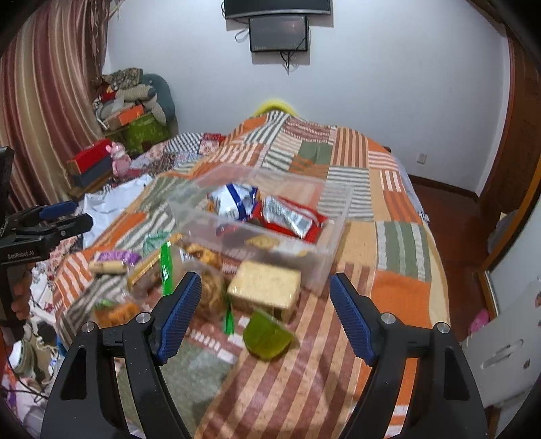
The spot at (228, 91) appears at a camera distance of 1369 mm.
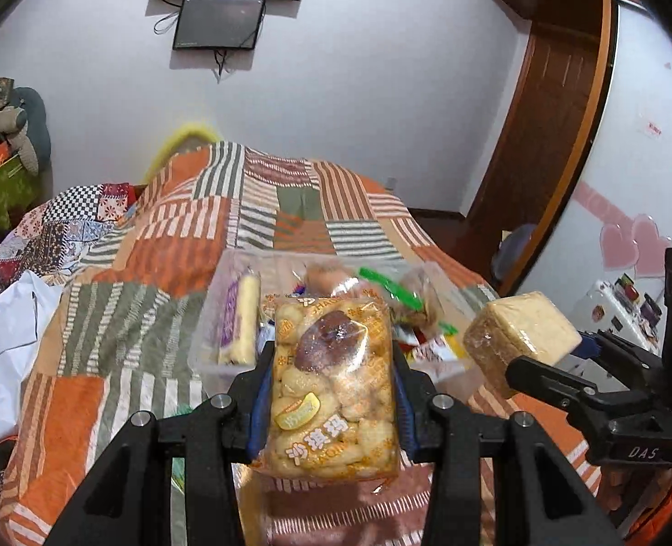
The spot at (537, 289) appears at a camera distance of 1128 mm.
